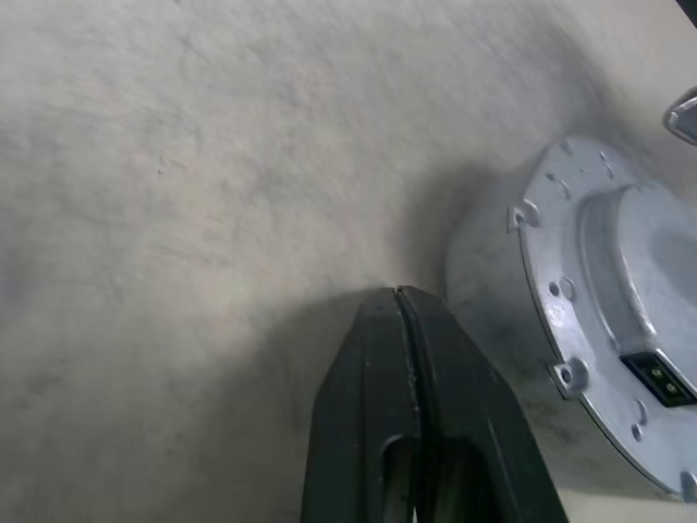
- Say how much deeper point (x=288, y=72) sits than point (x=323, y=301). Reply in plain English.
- Depth-wise, point (x=288, y=72) exceeds point (x=323, y=301) by 22 mm.
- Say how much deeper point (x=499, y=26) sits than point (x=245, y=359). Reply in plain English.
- Depth-wise, point (x=499, y=26) exceeds point (x=245, y=359) by 109 mm.
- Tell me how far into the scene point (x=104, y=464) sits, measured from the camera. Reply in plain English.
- Point (x=104, y=464) has a depth from the camera of 73 mm.
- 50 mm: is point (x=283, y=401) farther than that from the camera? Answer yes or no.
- yes
